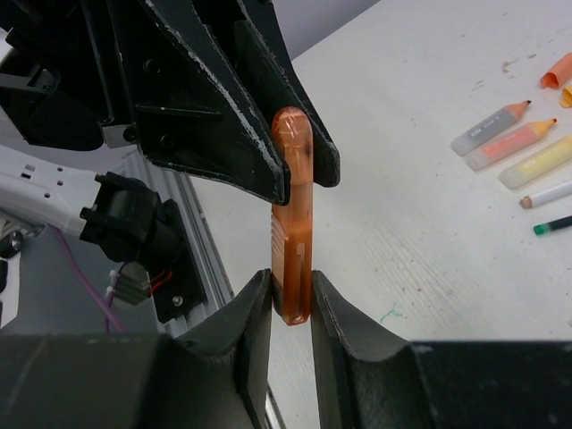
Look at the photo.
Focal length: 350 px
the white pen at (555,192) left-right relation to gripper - right
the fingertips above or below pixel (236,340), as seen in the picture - above
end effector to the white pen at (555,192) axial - 164 mm
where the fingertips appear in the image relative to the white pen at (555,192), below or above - below
